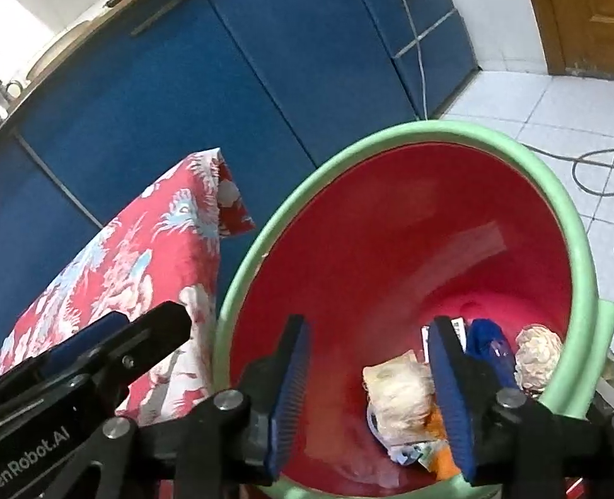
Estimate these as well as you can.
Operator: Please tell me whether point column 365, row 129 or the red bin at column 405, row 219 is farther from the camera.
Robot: point column 365, row 129
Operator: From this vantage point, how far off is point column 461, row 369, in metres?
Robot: 0.088 metres
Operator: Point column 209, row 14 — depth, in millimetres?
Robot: 689 millimetres
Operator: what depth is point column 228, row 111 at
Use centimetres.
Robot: 79.5 centimetres
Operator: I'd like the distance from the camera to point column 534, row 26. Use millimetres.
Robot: 927 millimetres
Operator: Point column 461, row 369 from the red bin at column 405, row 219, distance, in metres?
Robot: 0.241 metres
